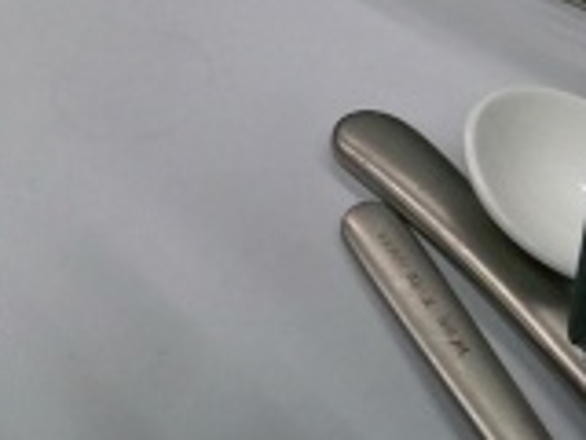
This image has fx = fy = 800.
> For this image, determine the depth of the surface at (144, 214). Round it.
~17 centimeters
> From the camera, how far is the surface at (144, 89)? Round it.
~19 centimeters
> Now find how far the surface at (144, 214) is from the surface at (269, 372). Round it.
~4 centimeters
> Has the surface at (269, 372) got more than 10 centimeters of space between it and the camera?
yes
